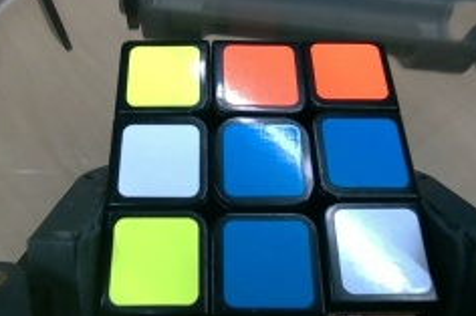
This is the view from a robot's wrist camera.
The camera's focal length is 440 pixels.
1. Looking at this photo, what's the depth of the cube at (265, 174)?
Approximately 8 centimeters.
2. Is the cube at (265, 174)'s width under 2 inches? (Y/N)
Y.
